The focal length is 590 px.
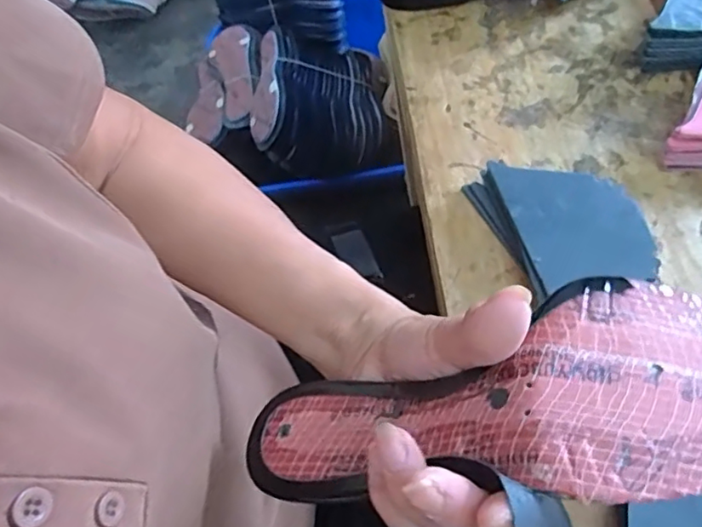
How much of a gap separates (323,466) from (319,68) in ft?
3.052

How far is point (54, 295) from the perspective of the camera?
219mm

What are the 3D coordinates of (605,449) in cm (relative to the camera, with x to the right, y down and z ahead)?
(8.6, 6.2, 18.9)

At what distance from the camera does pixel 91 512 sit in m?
0.213

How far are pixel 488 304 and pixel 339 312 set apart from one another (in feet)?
0.395

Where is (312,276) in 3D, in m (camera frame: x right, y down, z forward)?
(-0.017, 0.006, 0.320)

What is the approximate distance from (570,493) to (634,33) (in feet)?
1.430

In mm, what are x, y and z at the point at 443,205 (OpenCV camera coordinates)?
(72, -43, 427)

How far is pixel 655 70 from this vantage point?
0.449 metres

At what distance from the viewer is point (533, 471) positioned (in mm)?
190

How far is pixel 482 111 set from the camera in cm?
46.7

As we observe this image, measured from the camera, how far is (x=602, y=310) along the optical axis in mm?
217

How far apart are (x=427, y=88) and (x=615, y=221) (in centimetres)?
19.7

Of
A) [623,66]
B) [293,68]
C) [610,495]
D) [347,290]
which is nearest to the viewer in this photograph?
[610,495]

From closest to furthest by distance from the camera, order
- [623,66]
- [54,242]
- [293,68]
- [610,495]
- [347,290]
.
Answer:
[610,495] < [54,242] < [347,290] < [623,66] < [293,68]

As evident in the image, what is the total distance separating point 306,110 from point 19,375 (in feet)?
3.056

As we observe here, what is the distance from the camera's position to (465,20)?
51.5 cm

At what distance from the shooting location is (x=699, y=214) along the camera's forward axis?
388mm

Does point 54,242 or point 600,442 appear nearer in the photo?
point 600,442

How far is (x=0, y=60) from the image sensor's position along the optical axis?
0.255m

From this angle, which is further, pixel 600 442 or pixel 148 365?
pixel 148 365

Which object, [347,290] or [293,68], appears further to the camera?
[293,68]

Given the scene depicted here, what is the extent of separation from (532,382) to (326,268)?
146 mm
